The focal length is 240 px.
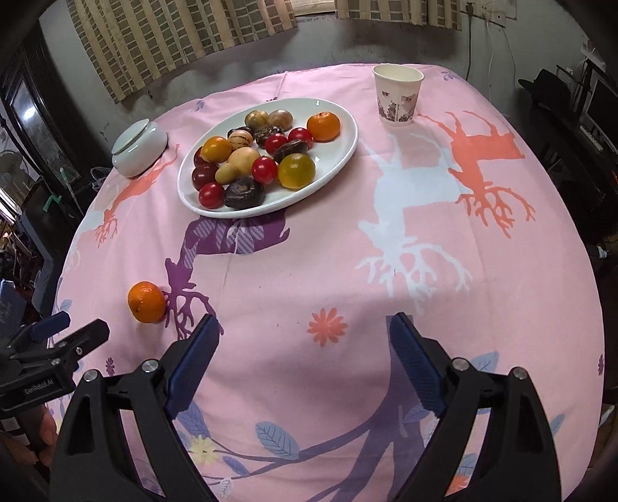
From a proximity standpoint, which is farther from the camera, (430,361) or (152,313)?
(152,313)

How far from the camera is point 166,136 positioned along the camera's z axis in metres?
0.413

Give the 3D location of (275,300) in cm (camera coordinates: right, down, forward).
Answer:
(-2.9, 4.4, 21.5)

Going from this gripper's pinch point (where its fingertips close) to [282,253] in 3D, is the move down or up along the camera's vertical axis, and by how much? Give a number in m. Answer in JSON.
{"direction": "up", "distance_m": 0.035}

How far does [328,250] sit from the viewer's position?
229mm

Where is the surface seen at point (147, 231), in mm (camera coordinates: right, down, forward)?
(-238, -32, 299)

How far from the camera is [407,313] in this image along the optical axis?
0.184 m

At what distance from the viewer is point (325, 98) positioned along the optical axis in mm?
362

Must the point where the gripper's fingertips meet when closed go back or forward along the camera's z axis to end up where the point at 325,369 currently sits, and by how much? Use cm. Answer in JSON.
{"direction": "forward", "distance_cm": 4.8}

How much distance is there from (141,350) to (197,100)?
0.591 m

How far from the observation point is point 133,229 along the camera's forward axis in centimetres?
31.1

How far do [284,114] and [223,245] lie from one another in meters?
0.216

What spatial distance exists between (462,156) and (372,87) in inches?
9.23

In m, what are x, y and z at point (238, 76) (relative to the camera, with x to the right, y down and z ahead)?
(-0.296, -0.770, 0.799)

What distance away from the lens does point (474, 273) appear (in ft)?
0.588

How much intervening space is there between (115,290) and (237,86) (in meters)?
0.989

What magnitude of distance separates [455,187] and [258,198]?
22.3 centimetres

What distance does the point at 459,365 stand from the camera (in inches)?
2.65

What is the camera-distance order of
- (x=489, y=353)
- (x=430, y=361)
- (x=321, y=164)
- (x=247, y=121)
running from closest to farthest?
(x=430, y=361), (x=489, y=353), (x=321, y=164), (x=247, y=121)

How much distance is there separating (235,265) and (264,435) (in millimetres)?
170

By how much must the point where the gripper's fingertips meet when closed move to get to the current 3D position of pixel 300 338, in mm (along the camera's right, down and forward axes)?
(-6, 36, 64)

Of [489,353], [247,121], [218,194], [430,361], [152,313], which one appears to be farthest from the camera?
[247,121]

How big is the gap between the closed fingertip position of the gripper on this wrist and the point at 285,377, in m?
0.086

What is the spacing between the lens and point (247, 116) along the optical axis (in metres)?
0.334

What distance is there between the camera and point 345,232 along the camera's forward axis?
0.234 metres

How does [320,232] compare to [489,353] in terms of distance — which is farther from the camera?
[320,232]
